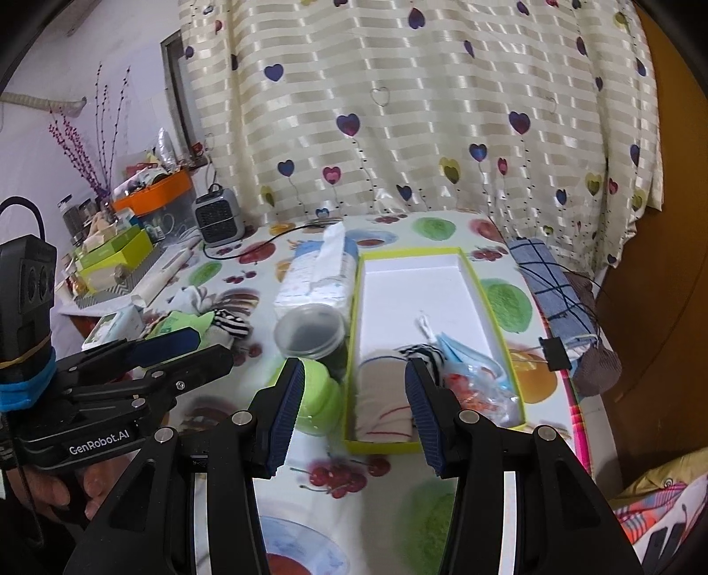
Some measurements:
What depth does the camera see point (434, 438) at? Report lengths in cm.
=> 7.4
How far does the rolled white striped socks at (390, 398) lie from the point of view of this shot? Report lengths in cm.
=> 19.3
Range to point (465, 296)? Report lengths in cm.
=> 34.2
What's the camera depth reading for point (270, 270)? Report lengths in cm.
=> 47.5
